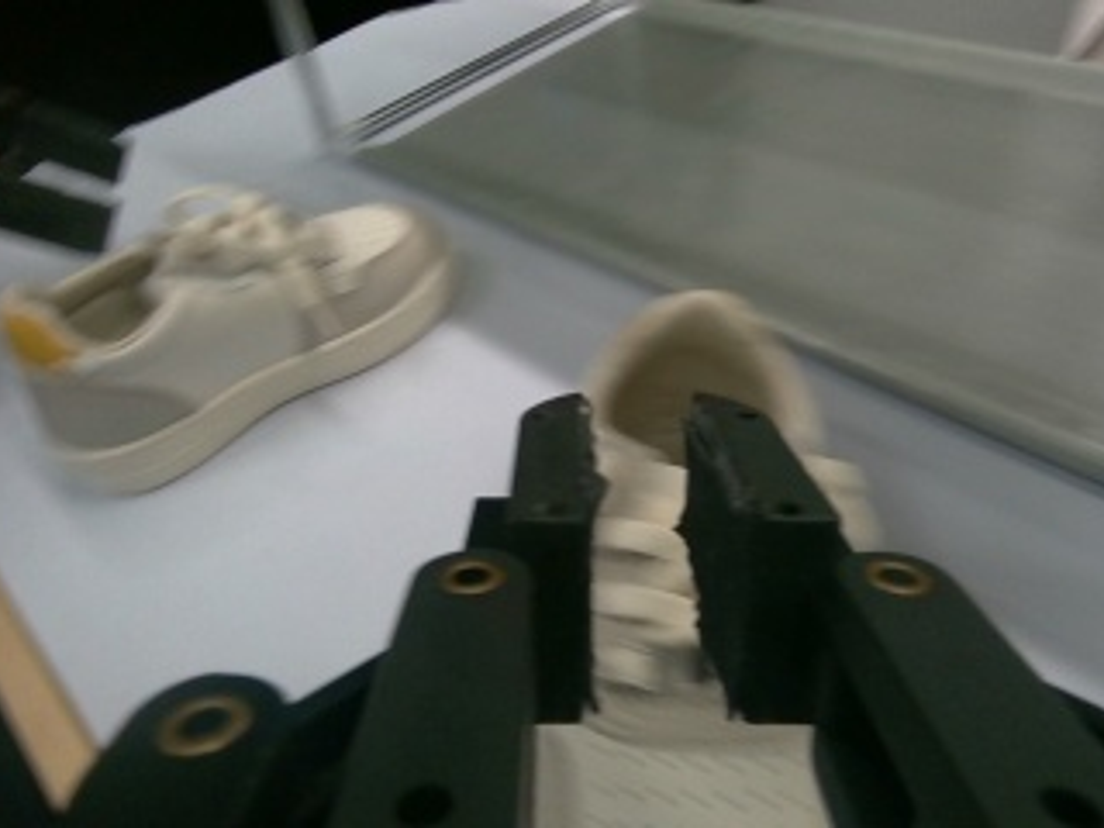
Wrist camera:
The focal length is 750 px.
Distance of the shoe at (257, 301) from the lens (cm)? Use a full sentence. The camera sees the shoe at (257, 301) at a depth of 26.3 cm.
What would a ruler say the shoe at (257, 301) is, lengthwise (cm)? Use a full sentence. The length of the shoe at (257, 301) is about 14.8 cm.
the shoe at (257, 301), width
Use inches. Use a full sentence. The shoe at (257, 301) has a width of 3.1 in.
